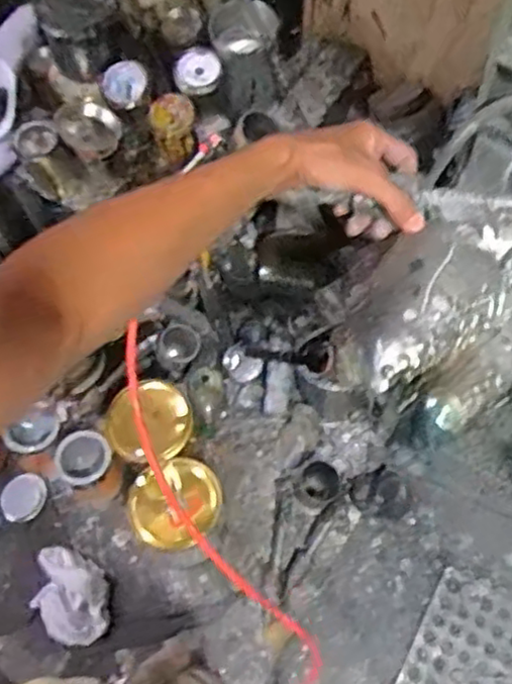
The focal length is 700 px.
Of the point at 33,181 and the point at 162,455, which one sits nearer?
the point at 33,181

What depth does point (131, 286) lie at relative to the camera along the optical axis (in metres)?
0.493

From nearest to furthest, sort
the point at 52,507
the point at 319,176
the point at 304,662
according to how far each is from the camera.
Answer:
the point at 319,176 < the point at 304,662 < the point at 52,507

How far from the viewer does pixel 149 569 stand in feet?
4.532

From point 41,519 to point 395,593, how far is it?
0.755 metres

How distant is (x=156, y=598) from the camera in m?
1.377

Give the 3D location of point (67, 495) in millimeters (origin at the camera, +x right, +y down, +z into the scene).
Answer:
(-398, 324, 1499)

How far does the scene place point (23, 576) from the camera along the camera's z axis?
147.6 cm

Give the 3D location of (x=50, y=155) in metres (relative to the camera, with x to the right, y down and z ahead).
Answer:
(-0.316, -0.290, 1.095)

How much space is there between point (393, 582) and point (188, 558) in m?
0.413

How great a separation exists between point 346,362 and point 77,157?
672mm

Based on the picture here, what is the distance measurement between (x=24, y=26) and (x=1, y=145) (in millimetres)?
208

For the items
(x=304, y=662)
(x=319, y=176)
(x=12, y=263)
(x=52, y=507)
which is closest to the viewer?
(x=12, y=263)

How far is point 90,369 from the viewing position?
158.7 cm

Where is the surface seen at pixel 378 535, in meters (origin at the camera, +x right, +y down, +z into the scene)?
(0.252, 0.399, 1.421)

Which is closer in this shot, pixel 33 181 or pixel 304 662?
pixel 33 181

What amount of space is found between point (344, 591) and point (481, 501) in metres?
0.331

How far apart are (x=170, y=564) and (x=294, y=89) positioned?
926 mm

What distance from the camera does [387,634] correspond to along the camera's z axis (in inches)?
53.24

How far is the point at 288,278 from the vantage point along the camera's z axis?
1.429 m

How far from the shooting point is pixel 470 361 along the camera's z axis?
1.995 ft

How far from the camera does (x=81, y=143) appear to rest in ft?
3.530

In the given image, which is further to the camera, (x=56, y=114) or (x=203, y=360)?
(x=203, y=360)
